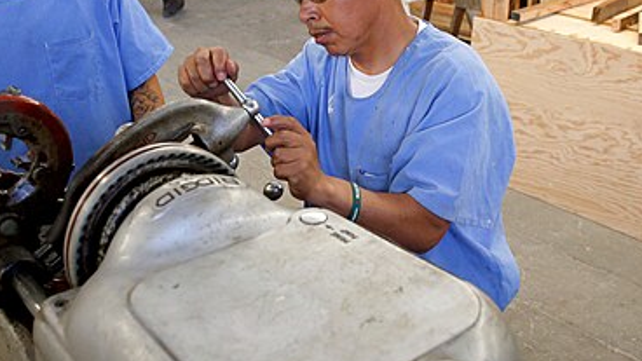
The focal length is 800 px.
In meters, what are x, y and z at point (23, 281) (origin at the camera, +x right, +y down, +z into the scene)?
(-0.39, 0.13, 1.06)

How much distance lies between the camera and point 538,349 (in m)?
2.53

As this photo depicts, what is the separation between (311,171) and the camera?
4.29ft

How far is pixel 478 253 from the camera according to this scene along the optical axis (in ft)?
4.66

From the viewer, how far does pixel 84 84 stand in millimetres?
1690

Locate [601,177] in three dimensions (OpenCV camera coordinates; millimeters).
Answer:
(1103, -14, 3189)

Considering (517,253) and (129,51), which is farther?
(517,253)

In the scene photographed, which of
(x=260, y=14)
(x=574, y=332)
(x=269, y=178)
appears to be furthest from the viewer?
(x=260, y=14)

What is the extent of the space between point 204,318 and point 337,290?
136mm

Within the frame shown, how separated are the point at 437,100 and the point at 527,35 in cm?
201

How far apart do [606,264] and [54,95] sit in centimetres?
212

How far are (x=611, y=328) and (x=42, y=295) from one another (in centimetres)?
207

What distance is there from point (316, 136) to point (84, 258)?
29.9 inches

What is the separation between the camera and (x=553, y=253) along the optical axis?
3.03 m

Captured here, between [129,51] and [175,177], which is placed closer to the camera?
[175,177]

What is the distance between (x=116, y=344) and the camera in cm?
80

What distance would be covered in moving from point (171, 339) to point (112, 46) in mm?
1104

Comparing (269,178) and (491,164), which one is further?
(269,178)

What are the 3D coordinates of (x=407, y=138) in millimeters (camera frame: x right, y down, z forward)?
(149, -73, 1390)

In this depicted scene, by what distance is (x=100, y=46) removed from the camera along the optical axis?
5.58ft

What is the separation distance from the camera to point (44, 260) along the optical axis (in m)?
1.11

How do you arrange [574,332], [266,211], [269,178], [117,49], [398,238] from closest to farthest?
1. [266,211]
2. [398,238]
3. [117,49]
4. [574,332]
5. [269,178]

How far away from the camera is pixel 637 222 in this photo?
3125 mm
